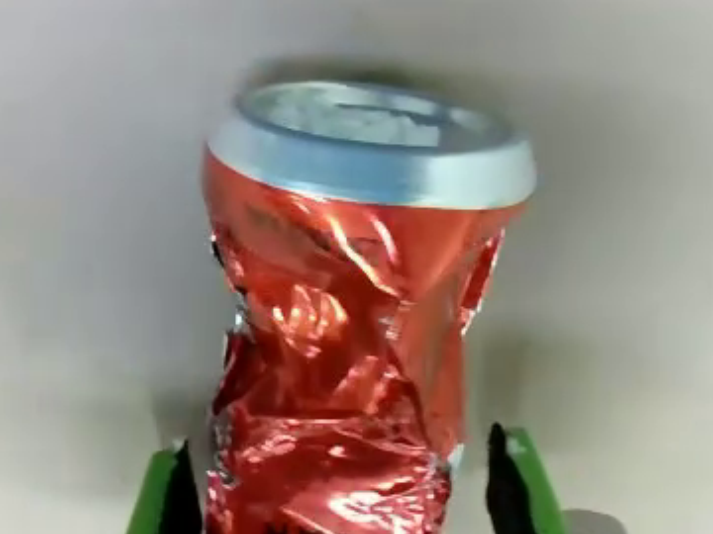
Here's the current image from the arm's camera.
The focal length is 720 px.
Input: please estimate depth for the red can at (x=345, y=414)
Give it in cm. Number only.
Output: 10.4
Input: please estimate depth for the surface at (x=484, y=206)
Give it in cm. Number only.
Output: 9.9
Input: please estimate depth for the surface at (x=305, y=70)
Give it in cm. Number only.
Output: 13.0
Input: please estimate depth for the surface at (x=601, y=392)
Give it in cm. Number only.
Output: 16.0
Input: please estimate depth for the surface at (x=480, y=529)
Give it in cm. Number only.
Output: 17.2
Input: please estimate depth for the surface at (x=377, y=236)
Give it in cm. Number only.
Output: 9.7
